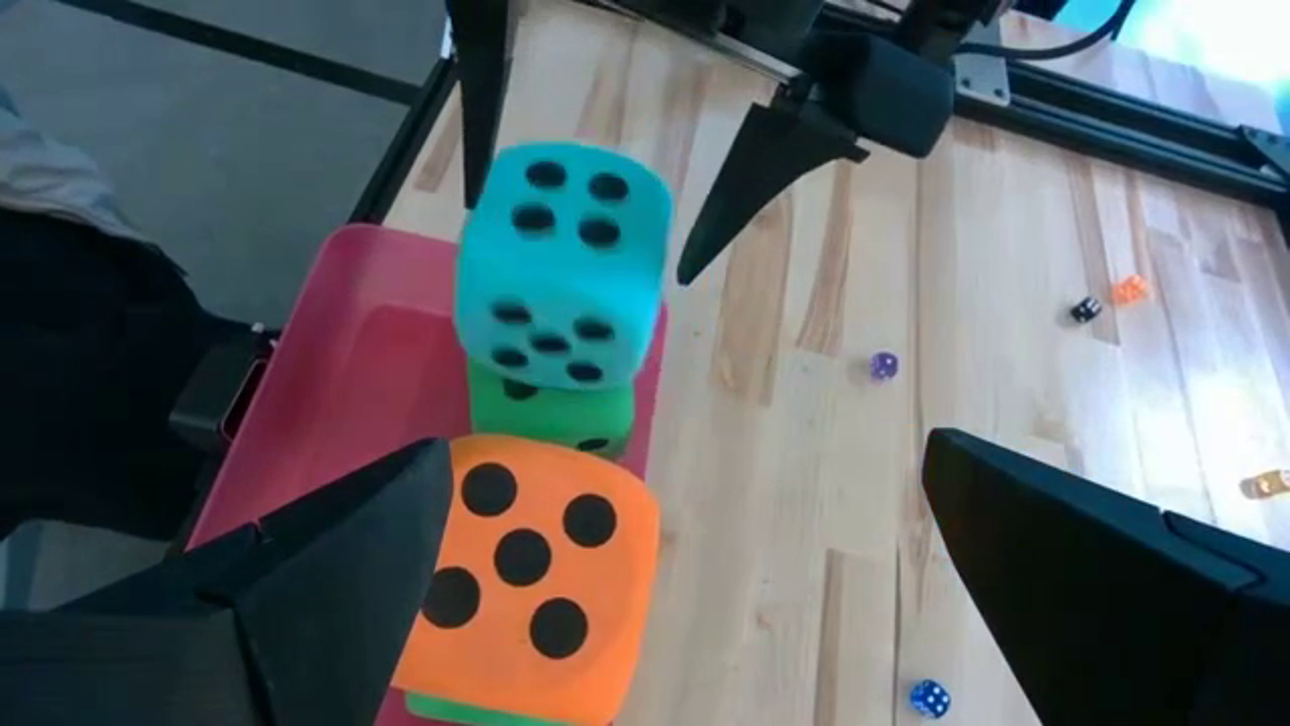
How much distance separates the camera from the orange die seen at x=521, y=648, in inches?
7.3 inches
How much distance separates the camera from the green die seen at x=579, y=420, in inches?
12.0 inches
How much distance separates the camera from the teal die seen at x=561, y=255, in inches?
9.7 inches
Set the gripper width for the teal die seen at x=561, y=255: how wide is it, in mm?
76 millimeters
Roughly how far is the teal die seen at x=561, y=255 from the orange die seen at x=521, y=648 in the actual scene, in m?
0.136 meters
